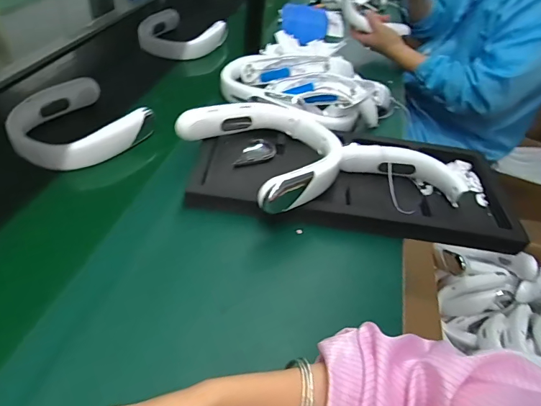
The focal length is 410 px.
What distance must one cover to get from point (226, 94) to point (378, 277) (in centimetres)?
47.7

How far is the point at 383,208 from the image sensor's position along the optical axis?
0.587 m

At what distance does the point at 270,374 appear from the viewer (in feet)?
1.152

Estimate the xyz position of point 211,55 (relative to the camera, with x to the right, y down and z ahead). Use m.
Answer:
(-0.161, -0.404, 1.106)

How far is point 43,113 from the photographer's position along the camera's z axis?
2.276 feet

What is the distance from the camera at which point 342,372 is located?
13.44 inches

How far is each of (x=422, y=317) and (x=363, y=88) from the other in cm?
50.5

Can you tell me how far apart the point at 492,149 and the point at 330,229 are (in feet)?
2.674

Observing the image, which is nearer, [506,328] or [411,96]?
[506,328]

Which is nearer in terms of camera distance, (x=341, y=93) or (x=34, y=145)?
(x=34, y=145)

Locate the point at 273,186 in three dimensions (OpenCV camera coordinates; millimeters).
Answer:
(3, -22, 523)

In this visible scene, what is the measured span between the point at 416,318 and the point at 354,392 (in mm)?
619

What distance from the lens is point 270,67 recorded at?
84.8 cm

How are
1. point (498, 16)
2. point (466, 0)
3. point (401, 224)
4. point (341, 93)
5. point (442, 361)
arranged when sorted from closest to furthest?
point (442, 361) < point (401, 224) < point (341, 93) < point (498, 16) < point (466, 0)

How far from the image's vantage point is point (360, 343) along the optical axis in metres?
0.373

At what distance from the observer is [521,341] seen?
87.8cm

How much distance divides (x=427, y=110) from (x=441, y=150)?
420 millimetres

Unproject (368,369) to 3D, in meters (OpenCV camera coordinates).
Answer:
(0.083, 0.141, 0.346)

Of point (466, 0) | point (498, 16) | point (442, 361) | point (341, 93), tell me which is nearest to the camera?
point (442, 361)

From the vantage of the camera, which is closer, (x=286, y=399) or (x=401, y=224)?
(x=286, y=399)

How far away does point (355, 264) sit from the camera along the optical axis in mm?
557

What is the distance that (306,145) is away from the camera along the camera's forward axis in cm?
67.4

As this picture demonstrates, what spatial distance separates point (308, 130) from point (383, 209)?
0.563ft
